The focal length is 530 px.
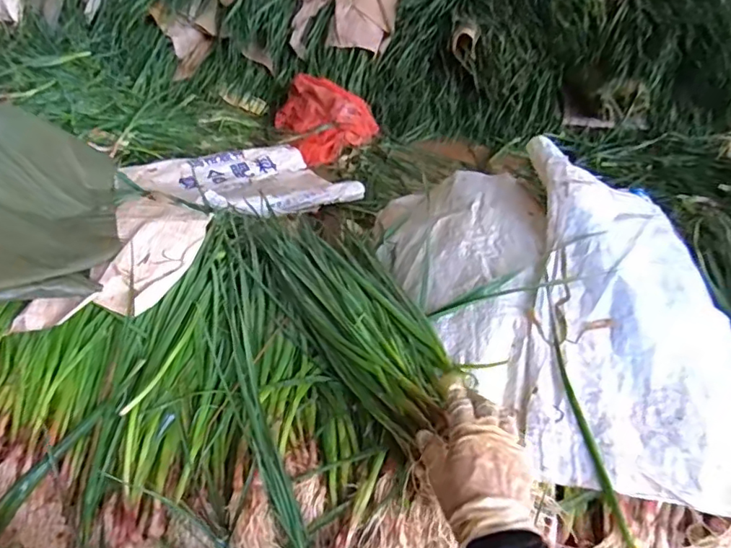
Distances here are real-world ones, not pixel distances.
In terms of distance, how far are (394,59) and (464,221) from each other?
1.22 m

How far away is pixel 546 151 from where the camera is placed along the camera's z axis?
93.5 centimetres

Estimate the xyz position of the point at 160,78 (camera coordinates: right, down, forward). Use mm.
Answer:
(-755, -714, 1926)

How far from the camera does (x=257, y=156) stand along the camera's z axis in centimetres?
165.9

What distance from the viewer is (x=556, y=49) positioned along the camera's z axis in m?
1.87

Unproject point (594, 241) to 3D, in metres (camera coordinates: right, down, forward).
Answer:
(0.317, -0.043, 0.778)

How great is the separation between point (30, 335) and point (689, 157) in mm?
1904

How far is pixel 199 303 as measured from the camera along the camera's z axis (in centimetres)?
75.1

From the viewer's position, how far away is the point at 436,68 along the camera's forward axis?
75.05 inches

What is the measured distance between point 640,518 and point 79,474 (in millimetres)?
644

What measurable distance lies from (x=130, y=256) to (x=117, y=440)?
0.866ft

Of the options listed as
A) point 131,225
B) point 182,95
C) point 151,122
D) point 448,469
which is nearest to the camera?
point 448,469

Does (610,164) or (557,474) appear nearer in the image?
(557,474)

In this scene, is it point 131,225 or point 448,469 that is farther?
point 131,225

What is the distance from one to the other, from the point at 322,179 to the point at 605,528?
1.32 meters

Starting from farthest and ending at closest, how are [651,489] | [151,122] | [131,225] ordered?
[151,122] → [131,225] → [651,489]

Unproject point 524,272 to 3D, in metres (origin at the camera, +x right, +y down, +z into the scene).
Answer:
(0.217, 0.000, 0.759)

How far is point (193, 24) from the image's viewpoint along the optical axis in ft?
6.37

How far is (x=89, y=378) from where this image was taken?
652 mm

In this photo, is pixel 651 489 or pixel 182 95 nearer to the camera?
pixel 651 489

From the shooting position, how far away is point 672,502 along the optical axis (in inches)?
22.13

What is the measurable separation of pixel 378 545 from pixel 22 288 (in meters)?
0.54

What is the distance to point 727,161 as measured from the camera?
175.5 cm
